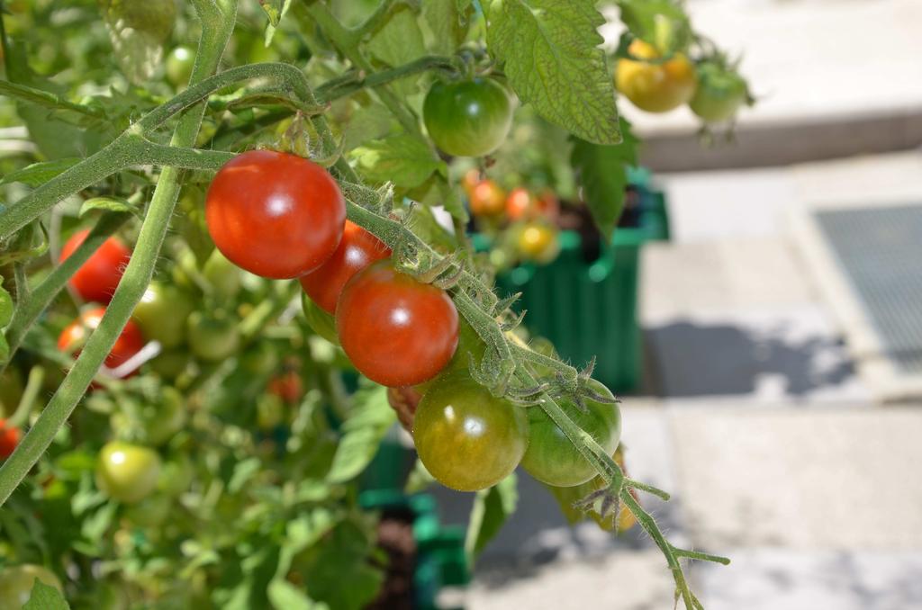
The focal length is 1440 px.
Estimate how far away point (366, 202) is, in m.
0.325
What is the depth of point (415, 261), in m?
0.310
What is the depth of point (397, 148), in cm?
39.4
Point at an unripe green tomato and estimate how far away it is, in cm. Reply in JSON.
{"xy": [468, 434], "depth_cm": 31.5}
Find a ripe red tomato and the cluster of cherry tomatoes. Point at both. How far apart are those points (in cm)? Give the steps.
Ripe red tomato: pixel (275, 213), depth: about 30.4 cm
Cluster of cherry tomatoes: pixel (390, 323), depth: about 31.0 cm
Difference across the image: about 3.4 cm
Depth difference = 31.0 - 30.4 = 0.6 cm
Straight-line distance = sqrt(difference across the image^2 + depth difference^2) = sqrt(3.4^2 + 0.6^2) = 3.5 cm
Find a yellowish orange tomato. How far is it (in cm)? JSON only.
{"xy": [655, 79], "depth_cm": 48.2}
